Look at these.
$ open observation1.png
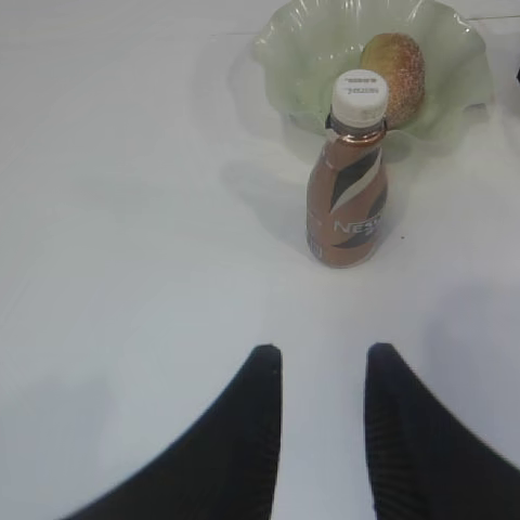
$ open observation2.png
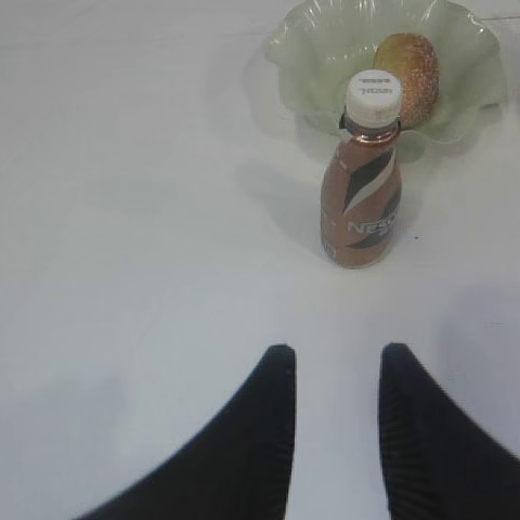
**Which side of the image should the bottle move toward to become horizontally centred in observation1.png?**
Left.

